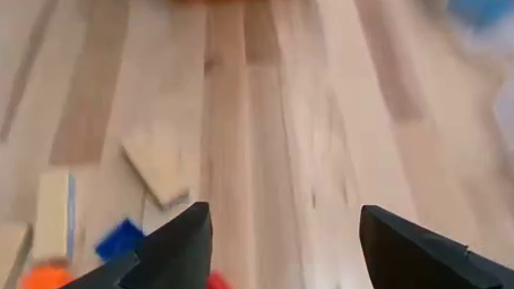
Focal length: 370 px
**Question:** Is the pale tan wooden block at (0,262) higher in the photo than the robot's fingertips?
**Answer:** no

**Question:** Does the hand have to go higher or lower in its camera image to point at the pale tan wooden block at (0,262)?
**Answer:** down

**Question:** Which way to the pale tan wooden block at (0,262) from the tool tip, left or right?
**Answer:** left

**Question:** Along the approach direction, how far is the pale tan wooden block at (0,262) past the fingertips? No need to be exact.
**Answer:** 12 cm

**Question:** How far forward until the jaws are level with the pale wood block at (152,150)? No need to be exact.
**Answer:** 20 cm

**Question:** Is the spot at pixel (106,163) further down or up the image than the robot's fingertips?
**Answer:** up

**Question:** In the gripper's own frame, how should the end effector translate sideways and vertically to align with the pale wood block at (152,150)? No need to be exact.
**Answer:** 10 cm to the left, then 5 cm down

